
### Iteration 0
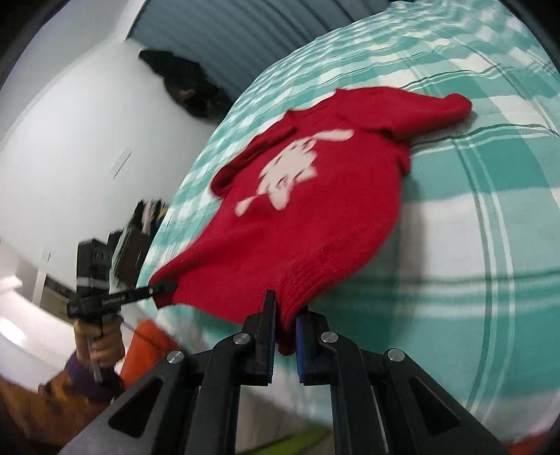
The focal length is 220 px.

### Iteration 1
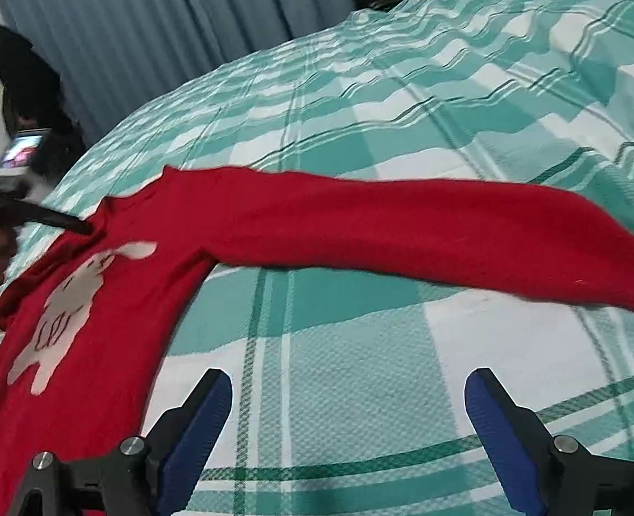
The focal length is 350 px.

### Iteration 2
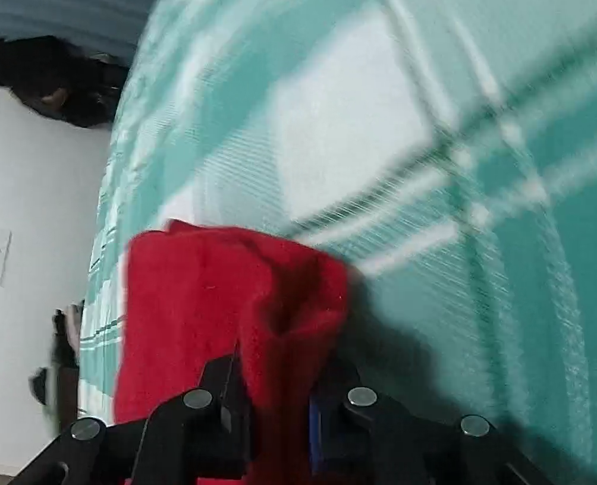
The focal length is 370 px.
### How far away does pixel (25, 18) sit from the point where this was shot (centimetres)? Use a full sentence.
From where the picture was taken, pixel (25, 18) is about 152.0 cm away.

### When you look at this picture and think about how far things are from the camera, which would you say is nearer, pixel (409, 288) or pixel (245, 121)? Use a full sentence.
Of pixel (245, 121) and pixel (409, 288), the one nearer the lens is pixel (409, 288).

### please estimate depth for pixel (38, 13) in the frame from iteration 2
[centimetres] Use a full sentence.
As far as I can tell, pixel (38, 13) in the frame from iteration 2 is 153.5 cm from the camera.

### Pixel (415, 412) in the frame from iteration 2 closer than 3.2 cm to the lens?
no

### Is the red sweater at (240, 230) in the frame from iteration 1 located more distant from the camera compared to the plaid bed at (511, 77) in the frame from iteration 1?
no

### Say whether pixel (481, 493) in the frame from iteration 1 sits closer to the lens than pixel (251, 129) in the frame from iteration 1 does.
yes

